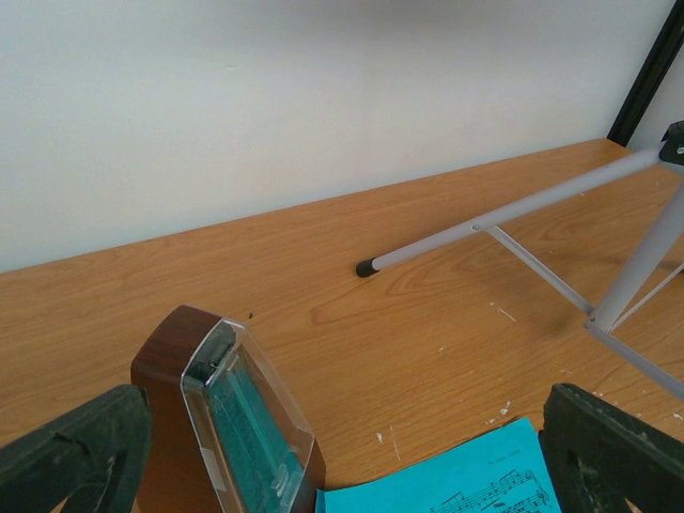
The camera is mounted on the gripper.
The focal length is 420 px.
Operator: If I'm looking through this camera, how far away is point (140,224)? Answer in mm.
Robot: About 523 mm.
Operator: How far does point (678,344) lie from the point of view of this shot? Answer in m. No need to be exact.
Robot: About 0.43 m.
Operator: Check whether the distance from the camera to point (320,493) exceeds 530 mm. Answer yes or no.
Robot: No.
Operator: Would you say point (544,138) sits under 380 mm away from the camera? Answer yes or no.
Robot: No.
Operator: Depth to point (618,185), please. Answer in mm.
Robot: About 667 mm.
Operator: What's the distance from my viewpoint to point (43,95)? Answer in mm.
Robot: About 396 mm.
